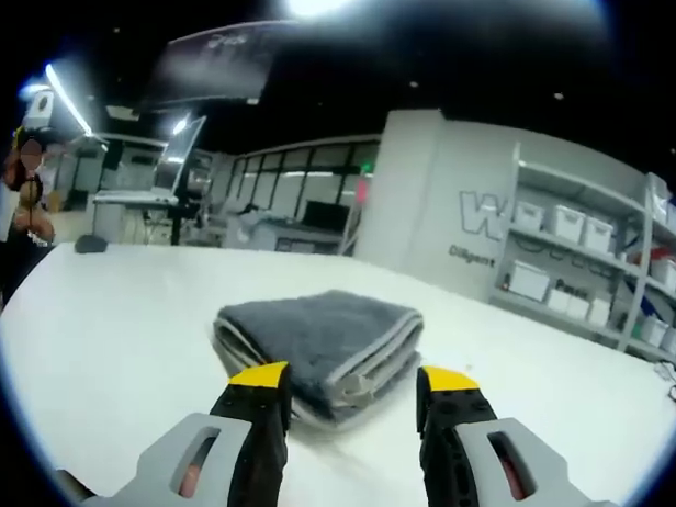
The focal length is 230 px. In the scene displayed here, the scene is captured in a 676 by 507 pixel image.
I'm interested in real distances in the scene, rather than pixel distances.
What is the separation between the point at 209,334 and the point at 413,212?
99.33 inches

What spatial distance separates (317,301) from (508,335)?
0.470m

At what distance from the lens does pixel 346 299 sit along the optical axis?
0.287 m

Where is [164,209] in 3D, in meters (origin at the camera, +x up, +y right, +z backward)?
(0.127, -0.485, -0.504)

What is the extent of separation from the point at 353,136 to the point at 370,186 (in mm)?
1563

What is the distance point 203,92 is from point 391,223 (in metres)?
2.405

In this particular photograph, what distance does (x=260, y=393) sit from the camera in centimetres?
7.5

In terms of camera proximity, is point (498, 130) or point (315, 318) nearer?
point (315, 318)

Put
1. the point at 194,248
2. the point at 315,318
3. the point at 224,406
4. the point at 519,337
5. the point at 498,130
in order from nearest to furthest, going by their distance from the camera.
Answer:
the point at 224,406 → the point at 315,318 → the point at 519,337 → the point at 194,248 → the point at 498,130

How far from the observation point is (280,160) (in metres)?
4.943

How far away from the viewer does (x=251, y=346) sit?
0.172 metres

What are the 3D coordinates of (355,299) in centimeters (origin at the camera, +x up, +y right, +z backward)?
(-5.7, 2.1, -28.7)

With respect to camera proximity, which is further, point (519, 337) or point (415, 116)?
point (415, 116)

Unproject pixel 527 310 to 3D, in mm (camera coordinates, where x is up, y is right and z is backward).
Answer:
(-548, 1872, -1688)

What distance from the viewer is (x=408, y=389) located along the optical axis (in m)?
0.210

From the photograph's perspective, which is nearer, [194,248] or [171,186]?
[171,186]

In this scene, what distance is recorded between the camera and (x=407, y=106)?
255.1 centimetres

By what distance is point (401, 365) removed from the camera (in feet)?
0.643

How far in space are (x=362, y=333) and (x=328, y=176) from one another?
4223 millimetres

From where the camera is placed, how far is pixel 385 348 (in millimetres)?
187

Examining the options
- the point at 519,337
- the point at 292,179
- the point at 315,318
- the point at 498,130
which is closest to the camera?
the point at 315,318

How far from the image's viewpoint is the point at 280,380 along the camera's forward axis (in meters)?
0.088

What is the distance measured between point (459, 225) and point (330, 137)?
9.712 ft
